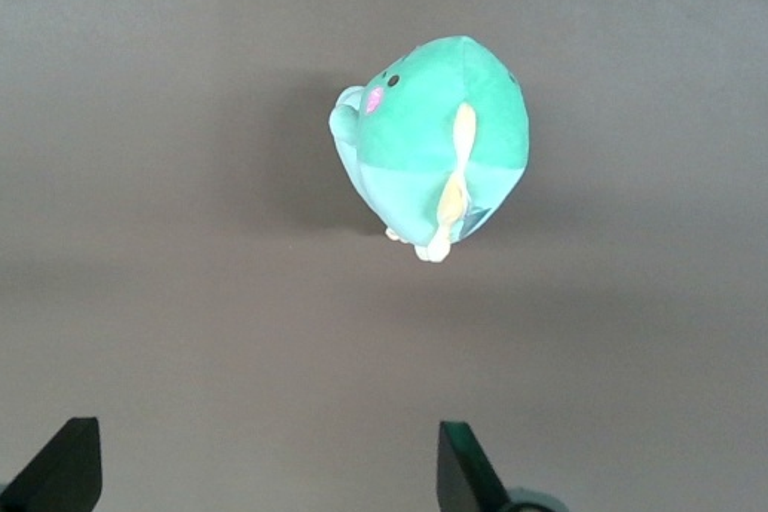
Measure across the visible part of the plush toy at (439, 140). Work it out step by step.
Real span ≈ 10.5 cm
Endpoints: (389, 67), (490, 215)
Span in the image = √((490 − 389)² + (215 − 67)²) = 179 px
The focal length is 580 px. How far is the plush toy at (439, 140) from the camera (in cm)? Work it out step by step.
Distance = focal length × real span / span in the image = 580 × 10.5 / 179 = 34.0 cm
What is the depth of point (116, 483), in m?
0.580
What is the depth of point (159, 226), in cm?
51.2
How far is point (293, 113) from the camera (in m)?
0.486
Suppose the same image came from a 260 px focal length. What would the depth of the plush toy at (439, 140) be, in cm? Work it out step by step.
Distance = focal length × real span / span in the image = 260 × 10.5 / 179 = 15.3 cm
